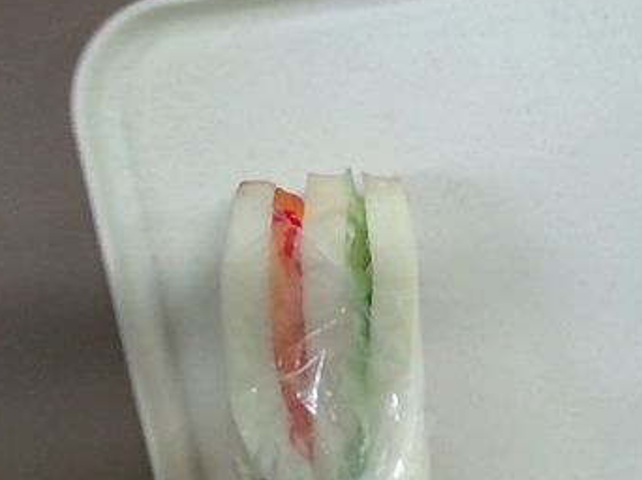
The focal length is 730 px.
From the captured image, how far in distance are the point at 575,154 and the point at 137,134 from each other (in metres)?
0.14

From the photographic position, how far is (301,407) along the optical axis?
0.14 m

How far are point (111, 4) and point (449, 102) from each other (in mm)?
109

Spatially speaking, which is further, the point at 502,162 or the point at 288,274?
the point at 502,162

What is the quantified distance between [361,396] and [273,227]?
4.3cm

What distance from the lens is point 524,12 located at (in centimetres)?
23.2

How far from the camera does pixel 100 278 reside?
0.815 feet

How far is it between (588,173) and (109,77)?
15.4 centimetres

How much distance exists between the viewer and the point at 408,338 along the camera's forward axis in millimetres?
148

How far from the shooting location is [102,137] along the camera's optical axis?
0.24 meters

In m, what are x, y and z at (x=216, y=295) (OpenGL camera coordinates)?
(-0.033, -0.018, -0.241)

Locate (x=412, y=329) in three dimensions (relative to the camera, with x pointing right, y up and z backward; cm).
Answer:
(1.9, -1.8, -14.9)

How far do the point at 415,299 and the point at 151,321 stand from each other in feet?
0.39

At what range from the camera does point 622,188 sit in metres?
0.23

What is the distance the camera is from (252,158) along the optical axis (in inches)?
9.42

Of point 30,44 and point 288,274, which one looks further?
point 30,44

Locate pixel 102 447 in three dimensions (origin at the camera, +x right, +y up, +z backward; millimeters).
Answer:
(-72, -70, -252)

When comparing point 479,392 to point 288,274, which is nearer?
point 288,274

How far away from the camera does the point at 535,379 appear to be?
0.778ft

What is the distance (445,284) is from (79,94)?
0.13 metres

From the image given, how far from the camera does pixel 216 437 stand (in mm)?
245
